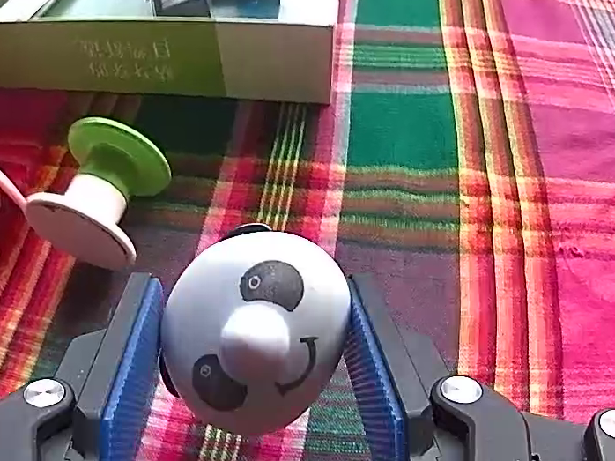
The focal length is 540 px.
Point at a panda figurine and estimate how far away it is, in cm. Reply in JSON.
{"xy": [255, 341], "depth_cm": 9.9}
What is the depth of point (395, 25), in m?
0.21
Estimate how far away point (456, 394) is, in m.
0.07
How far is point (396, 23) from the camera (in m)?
0.21
